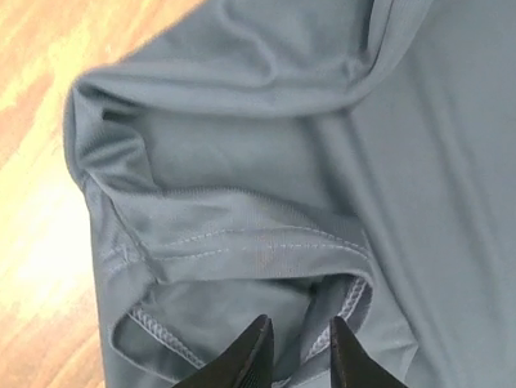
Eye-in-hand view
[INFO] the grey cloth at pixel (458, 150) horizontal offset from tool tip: 3 inches right
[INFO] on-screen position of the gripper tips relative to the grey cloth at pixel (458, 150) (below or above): below
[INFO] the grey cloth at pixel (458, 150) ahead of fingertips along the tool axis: 4 inches
